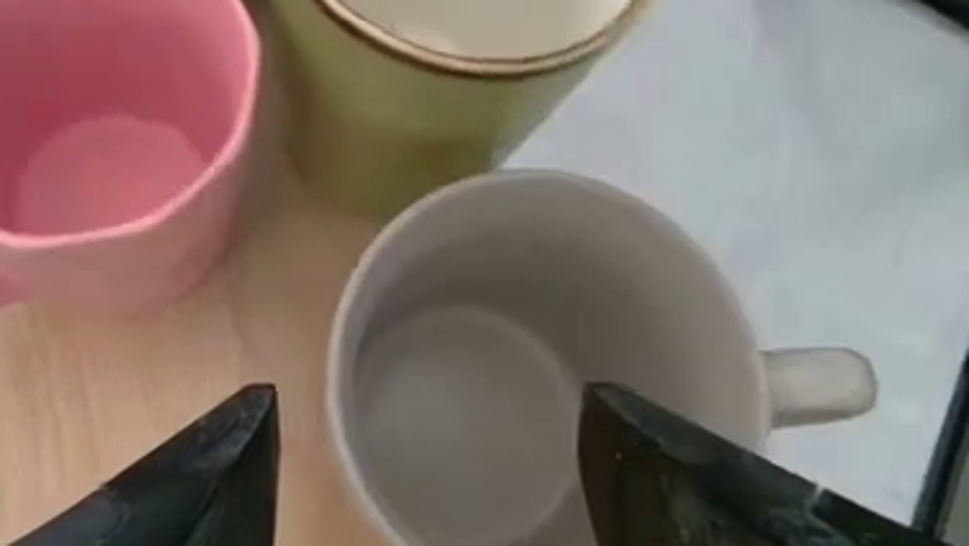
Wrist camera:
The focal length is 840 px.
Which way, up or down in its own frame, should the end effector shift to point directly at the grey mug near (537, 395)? Move down.
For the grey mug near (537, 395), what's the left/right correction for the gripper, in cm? Just about 4.7 centimetres to the right.
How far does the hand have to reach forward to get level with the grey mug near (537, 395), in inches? It's 6.1 inches.
